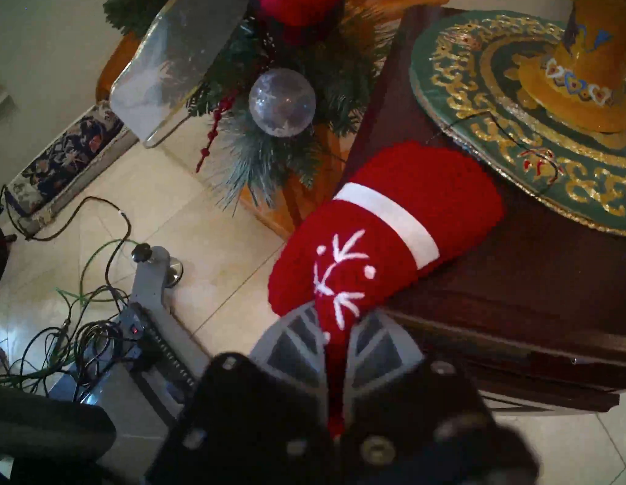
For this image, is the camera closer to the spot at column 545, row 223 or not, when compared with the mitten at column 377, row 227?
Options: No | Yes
No
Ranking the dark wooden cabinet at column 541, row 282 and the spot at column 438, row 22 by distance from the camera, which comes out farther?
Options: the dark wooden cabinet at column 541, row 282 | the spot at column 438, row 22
the spot at column 438, row 22
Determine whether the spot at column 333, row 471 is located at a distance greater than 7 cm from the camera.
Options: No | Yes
No
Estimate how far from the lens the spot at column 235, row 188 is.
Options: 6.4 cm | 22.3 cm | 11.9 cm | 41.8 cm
41.8 cm
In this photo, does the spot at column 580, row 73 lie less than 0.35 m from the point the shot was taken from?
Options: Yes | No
Yes
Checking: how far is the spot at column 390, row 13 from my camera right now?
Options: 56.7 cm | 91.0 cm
56.7 cm
